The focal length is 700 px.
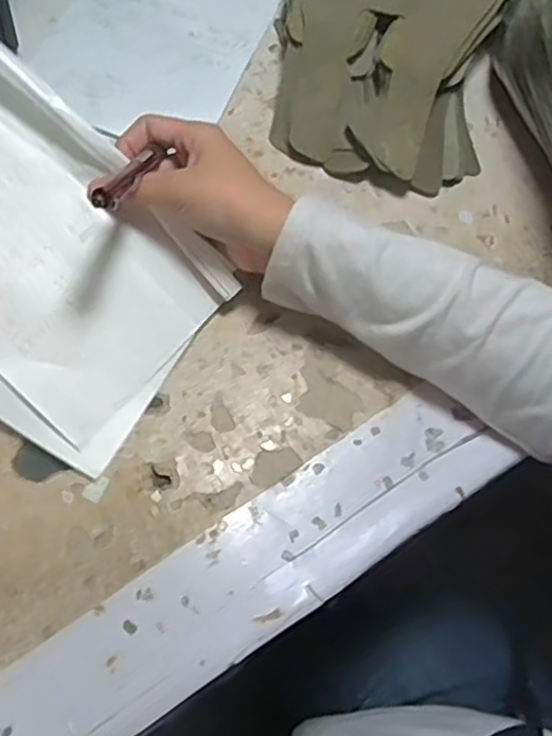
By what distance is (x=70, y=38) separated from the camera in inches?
19.34

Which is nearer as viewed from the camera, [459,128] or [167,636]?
[167,636]

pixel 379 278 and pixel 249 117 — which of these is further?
pixel 249 117

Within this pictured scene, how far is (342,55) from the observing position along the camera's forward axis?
461 millimetres

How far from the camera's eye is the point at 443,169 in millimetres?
465

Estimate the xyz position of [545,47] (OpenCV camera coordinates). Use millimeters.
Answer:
(148, -180, 404)

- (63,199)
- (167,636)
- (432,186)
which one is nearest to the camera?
(167,636)

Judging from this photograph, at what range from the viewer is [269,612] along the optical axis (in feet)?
1.175

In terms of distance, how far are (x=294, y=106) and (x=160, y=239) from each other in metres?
0.143

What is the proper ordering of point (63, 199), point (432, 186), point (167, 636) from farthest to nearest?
point (432, 186) > point (63, 199) > point (167, 636)

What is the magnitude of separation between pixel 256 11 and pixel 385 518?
0.374 metres

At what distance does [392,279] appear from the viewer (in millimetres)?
372

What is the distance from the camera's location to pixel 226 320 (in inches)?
16.55

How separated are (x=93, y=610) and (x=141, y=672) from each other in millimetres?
38

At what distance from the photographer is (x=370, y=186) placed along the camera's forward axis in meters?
0.465

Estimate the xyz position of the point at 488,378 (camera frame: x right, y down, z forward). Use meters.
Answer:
(0.109, 0.004, 0.383)

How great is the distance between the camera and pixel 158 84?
0.480 metres

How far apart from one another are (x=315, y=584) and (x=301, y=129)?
0.284m

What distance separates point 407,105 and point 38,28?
0.280 meters

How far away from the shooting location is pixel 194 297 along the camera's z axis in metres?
0.408

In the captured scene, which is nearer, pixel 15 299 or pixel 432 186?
pixel 15 299

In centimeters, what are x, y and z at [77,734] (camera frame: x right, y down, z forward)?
(-9.5, 17.4, 33.1)

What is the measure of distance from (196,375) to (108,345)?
54 mm
